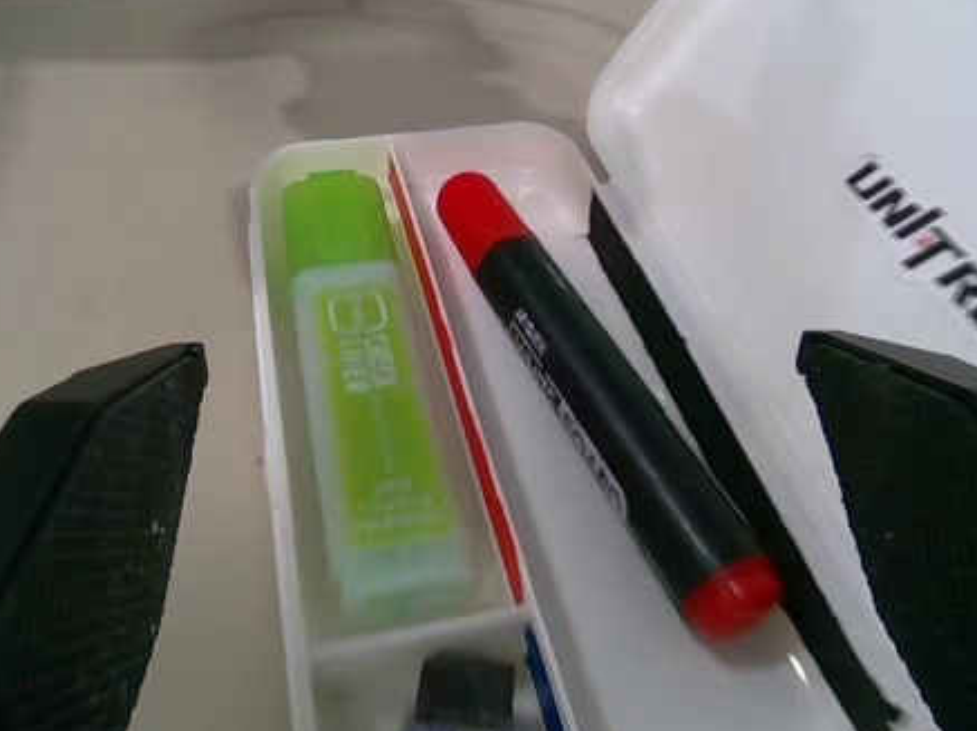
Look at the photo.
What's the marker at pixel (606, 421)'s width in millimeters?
18 mm
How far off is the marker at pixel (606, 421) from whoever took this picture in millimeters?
176 mm
